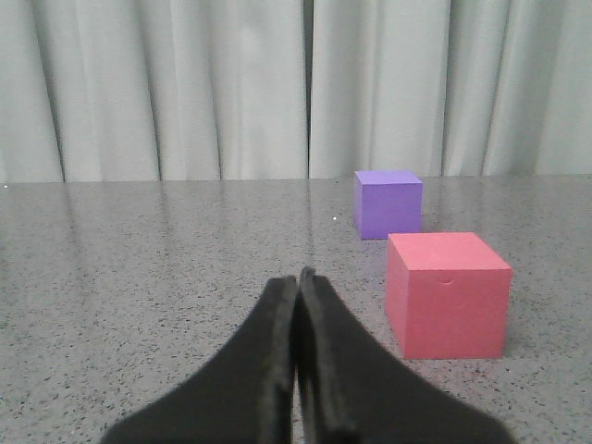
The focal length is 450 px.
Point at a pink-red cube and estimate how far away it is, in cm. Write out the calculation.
Position in the image: (447, 279)
Endpoints: (448, 232), (448, 358)
Span in pixels = 358 - 232 = 126 px
Physical span ≈ 8.1 cm
Distance from the camera = focal length · physical span / span in pixels = 450 · 8.1 / 126 = 28.9 cm
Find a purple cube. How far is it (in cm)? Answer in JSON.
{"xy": [387, 196], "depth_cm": 45.6}
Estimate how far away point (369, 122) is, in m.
0.72
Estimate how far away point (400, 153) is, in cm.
72.0
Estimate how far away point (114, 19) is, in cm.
66.0
